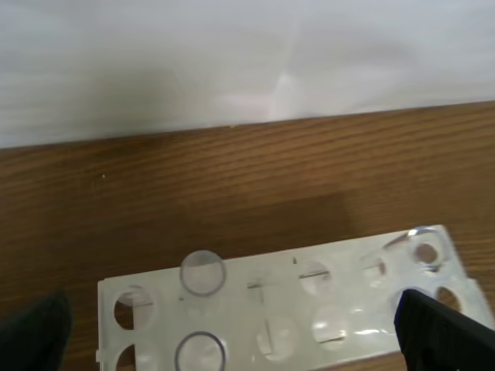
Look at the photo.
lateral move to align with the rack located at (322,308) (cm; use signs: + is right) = 4.0
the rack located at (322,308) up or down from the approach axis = down
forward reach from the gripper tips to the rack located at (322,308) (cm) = 4.7
